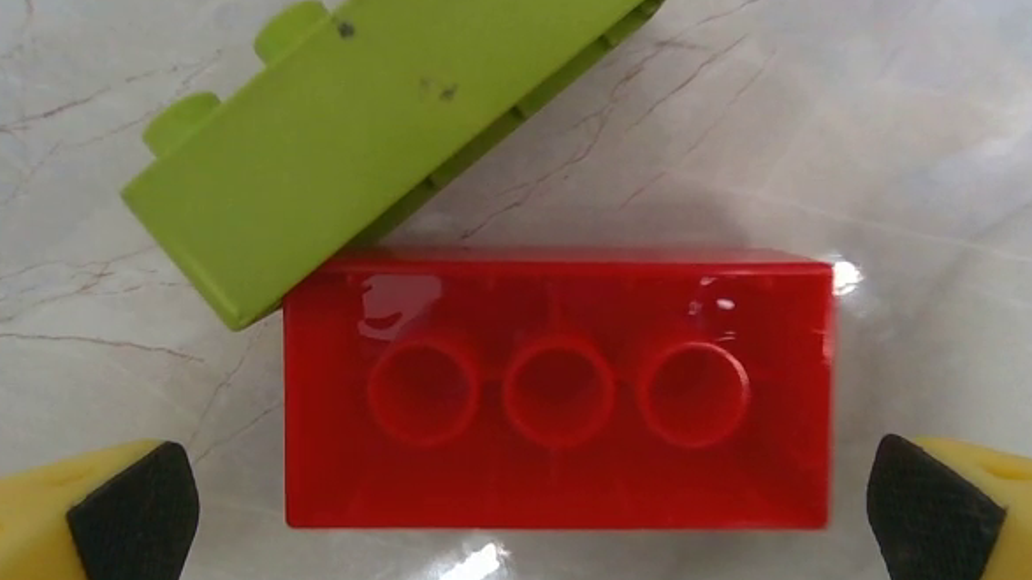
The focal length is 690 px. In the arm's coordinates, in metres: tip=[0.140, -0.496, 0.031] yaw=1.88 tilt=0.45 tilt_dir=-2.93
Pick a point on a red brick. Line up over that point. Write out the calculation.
Red brick: pixel (559, 389)
Spot straight below the gripper: (531, 476)
Offset right in the picture ≈ 0.002 m
Offset up in the picture ≈ 0.014 m
Picture right, in the arm's axes = (cos(yaw), sin(yaw)) = (cos(1.88), sin(1.88)) = (-0.304, 0.953)
Picture up, in the arm's axes = (-sin(yaw), cos(yaw)) = (-0.953, -0.304)
Move = offset right × picture right + offset up × picture up = 0.002 × (-0.304, 0.953) + 0.014 × (-0.953, -0.304) = (-0.014, -0.002) m
New position = tip + move = (0.140, -0.496) + (-0.014, -0.002) = (0.126, -0.498) m
Distance to move = √((-0.014)² + (-0.002)²) = 0.014 m
Already lined up (within 0.02 m)? 0.014 < 0.02, so yes
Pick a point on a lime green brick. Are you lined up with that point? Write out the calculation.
Lime green brick: pixel (422, 64)
Spot straight below the gripper: (531, 476)
Offset right in the picture ≈ -0.012 m
Offset up in the picture ≈ 0.050 m
Picture right, in the arm's axes = (cos(yaw), sin(yaw)) = (cos(1.88), sin(1.88)) = (-0.304, 0.953)
Picture up, in the arm's axes = (-sin(yaw), cos(yaw)) = (-0.953, -0.304)
Move = offset right × picture right + offset up × picture up = -0.012 × (-0.304, 0.953) + 0.050 × (-0.953, -0.304) = (-0.044, -0.027) m
New position = tip + move = (0.140, -0.496) + (-0.044, -0.027) = (0.096, -0.523) m
Distance to move = √((-0.044)² + (-0.027)²) = 0.052 m
Lined up (within 0.02 m)? 0.052 ≥ 0.02, so no
